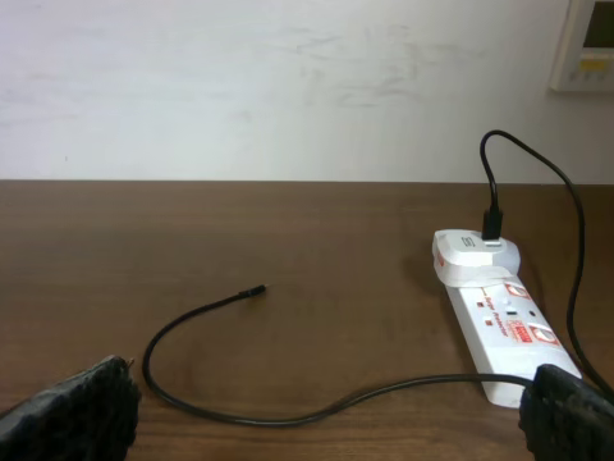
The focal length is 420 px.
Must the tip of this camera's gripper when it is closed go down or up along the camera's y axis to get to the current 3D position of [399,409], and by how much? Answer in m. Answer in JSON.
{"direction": "down", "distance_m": 0.089}

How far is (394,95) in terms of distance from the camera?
22.17 inches

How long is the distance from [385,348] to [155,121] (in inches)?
17.85

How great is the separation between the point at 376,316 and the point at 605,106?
1.587ft

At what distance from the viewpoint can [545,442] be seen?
0.085 m

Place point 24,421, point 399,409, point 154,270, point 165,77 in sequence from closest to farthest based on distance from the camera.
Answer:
point 24,421 < point 399,409 < point 154,270 < point 165,77

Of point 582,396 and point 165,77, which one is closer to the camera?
point 582,396

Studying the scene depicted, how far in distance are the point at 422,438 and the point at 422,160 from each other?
432mm

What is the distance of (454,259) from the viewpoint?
0.351 m

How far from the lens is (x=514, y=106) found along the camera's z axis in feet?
1.853

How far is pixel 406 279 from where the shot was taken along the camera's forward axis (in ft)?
1.353

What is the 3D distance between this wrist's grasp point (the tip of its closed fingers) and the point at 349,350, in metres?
0.247

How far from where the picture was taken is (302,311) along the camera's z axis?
374 millimetres

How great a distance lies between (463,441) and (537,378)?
0.207m

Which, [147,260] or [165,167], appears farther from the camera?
[165,167]

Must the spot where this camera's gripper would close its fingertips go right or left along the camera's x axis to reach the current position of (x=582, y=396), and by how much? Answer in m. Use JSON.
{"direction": "right", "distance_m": 0.045}

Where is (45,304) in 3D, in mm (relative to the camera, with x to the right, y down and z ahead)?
(-237, 67, 392)

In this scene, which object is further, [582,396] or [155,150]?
[155,150]

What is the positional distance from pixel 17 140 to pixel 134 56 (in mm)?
222

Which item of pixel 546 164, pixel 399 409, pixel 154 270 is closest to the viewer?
pixel 399 409

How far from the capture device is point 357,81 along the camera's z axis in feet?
1.825

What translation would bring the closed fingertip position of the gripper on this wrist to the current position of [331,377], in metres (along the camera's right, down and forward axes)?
(0.013, 0.075, 0.215)

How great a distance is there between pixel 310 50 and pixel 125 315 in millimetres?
386

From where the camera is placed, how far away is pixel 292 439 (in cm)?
26.6

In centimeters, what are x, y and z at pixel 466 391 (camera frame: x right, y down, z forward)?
(11.6, 11.7, 29.4)

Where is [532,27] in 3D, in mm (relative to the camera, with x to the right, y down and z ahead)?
(292, -262, 513)

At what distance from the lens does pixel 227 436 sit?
271mm
